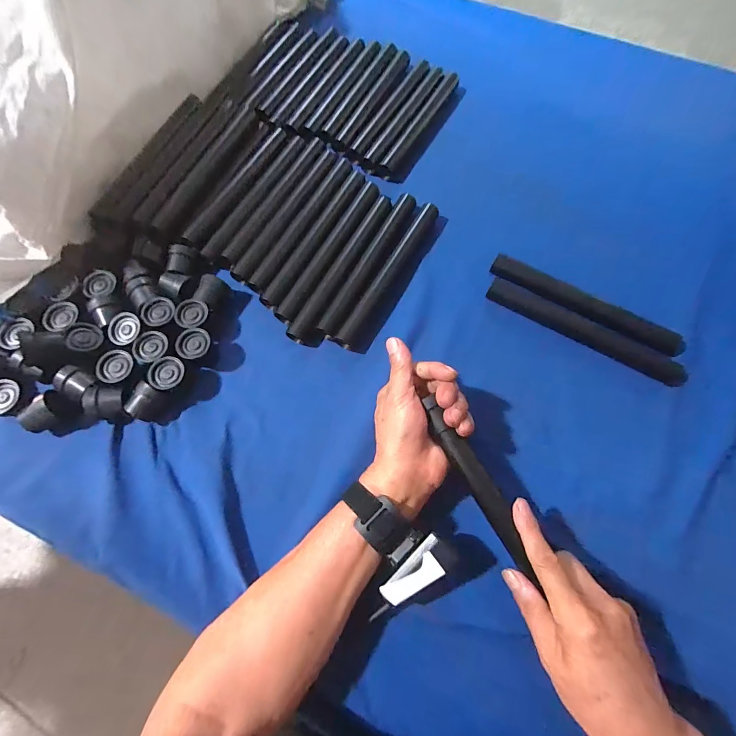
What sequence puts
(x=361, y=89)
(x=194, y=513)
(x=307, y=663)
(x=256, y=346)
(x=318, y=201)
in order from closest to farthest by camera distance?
(x=307, y=663)
(x=194, y=513)
(x=256, y=346)
(x=318, y=201)
(x=361, y=89)

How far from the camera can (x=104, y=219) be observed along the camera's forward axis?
1.431 ft

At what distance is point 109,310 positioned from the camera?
411 mm

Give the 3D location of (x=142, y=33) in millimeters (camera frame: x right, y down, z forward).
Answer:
(-267, -396, 434)

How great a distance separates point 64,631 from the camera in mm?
949

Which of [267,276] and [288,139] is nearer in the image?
[267,276]

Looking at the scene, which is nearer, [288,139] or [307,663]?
[307,663]

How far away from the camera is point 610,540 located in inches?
14.11

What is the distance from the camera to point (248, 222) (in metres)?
0.464

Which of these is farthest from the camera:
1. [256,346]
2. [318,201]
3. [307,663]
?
[318,201]

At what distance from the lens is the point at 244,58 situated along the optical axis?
0.575 metres

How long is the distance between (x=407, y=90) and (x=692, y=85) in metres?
0.461

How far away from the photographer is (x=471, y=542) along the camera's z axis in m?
0.354

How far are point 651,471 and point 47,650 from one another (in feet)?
4.513

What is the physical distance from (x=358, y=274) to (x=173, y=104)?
1.220 feet

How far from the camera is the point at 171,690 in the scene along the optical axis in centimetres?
25.6

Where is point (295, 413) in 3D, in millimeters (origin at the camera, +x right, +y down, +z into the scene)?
(-79, 50, 397)

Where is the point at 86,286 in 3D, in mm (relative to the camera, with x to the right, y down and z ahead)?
(-318, -92, 414)

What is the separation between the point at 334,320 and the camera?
1.368 feet

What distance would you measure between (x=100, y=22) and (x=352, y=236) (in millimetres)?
346

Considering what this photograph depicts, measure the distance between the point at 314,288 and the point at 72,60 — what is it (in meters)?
0.335

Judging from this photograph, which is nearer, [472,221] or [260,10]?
[472,221]

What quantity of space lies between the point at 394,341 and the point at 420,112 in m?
0.406
